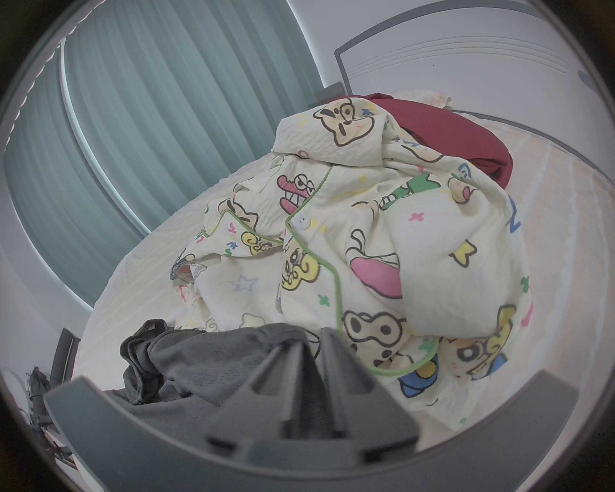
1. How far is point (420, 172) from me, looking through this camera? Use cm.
About 10.1 cm.
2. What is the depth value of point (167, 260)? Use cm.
About 34.5 cm.
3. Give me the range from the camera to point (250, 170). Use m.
About 0.662 m.
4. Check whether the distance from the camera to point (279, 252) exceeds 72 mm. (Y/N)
Y.
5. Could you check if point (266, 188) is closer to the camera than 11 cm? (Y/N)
N.
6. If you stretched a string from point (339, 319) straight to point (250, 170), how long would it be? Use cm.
About 73.8 cm.
